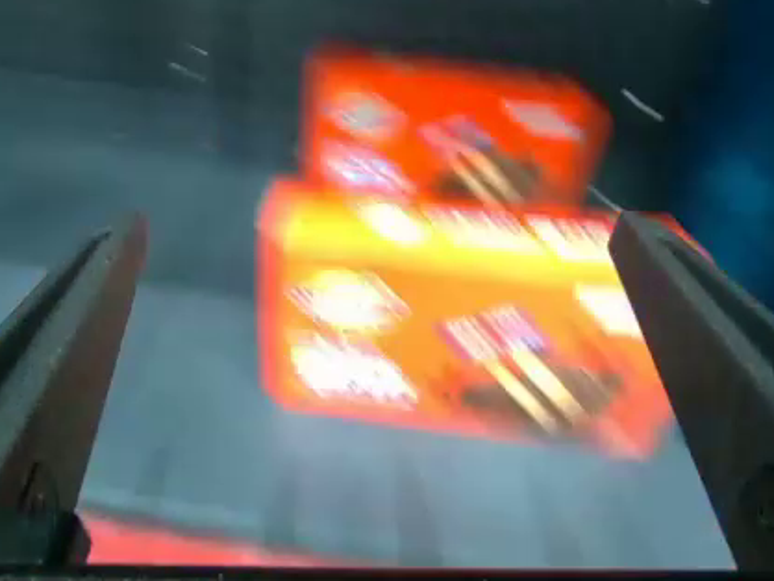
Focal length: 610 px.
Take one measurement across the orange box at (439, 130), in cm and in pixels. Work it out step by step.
Actual span ≈ 23.3 cm
Edges: (303, 115), (601, 148)
Apparent span = sqrt((601 - 303)^2 + (148 - 115)^2) = 300 px
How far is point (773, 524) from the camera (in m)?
0.076
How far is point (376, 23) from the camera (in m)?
0.427
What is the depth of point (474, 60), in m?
0.436
